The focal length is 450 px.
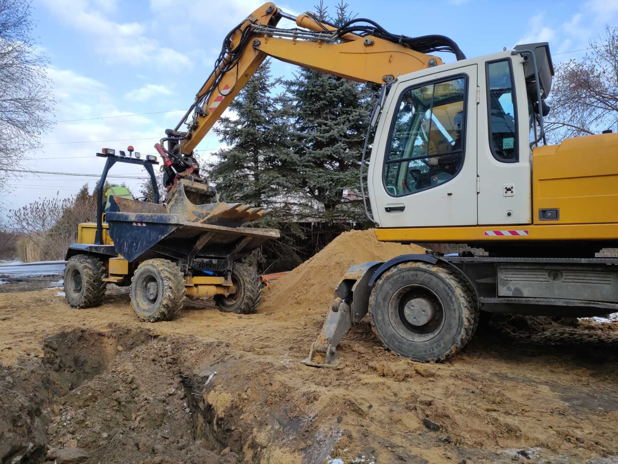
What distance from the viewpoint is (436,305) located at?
179 inches

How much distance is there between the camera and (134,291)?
23.2ft

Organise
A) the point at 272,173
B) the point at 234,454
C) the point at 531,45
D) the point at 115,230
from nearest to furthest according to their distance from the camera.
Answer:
the point at 234,454 → the point at 531,45 → the point at 115,230 → the point at 272,173

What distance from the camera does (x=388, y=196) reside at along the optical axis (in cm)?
469

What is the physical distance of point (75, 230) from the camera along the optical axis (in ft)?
68.5

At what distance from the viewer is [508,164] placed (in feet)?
13.4

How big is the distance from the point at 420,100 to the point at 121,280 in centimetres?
604

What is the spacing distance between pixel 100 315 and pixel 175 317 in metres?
1.52

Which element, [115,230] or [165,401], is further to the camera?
[115,230]

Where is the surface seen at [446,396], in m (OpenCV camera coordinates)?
(1.10, 1.32, 3.57)

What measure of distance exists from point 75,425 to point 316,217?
32.7 ft

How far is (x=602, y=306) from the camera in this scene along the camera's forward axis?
3.82m

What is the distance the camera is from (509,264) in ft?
14.0

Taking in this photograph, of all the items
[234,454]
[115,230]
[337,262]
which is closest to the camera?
[234,454]

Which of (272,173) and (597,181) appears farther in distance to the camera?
(272,173)

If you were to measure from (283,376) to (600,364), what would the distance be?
320 centimetres

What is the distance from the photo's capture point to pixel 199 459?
11.5ft

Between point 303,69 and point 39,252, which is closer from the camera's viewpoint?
point 303,69

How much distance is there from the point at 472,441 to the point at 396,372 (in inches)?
47.5

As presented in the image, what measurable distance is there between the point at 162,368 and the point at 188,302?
365cm

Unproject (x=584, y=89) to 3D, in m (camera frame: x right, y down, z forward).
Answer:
(8.92, -4.61, 14.50)

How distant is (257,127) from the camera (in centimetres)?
1347

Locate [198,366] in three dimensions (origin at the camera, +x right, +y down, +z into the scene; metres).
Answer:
(-1.23, 1.49, 4.95)
